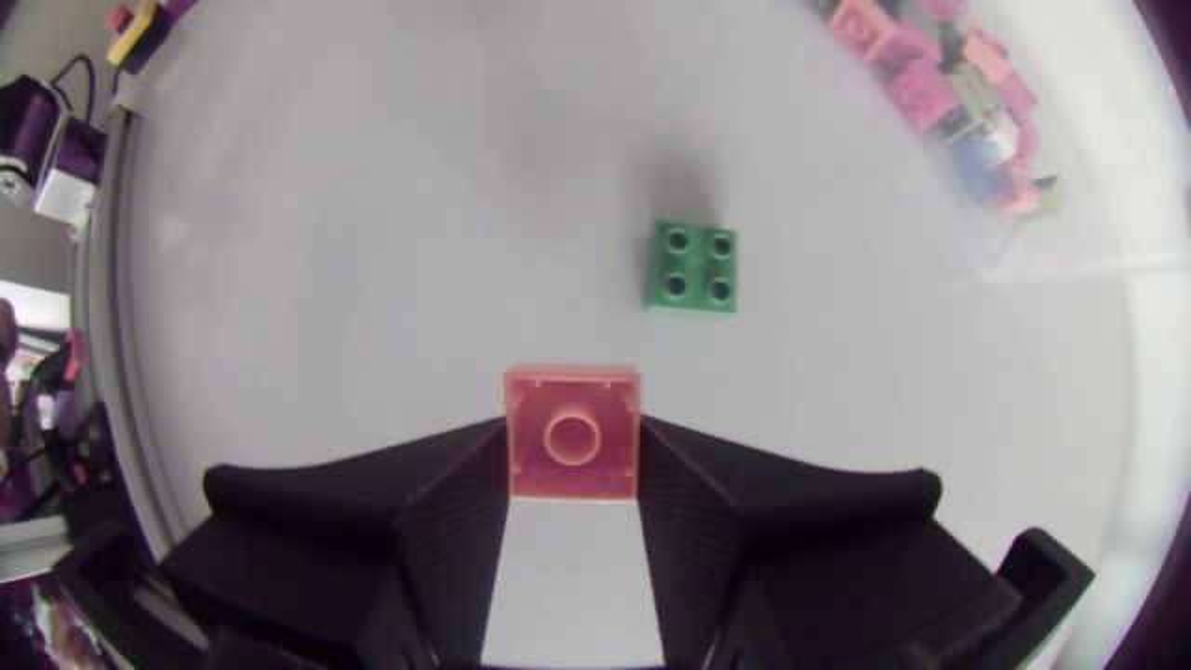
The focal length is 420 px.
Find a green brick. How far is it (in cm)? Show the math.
Pixel: (693, 252)
Edge pixels: (690, 309), (696, 227)
Apparent span = √((696 - 690)² + (309 - 227)²) = 82 px
Actual span ≈ 3.0 cm
Depth = focal length × actual span / apparent span = 420 × 3.0 / 82 = 15.4 cm
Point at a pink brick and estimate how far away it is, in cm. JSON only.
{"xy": [572, 402], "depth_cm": 9.5}
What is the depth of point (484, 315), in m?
0.166
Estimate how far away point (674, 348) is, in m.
0.162
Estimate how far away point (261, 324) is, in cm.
16.9
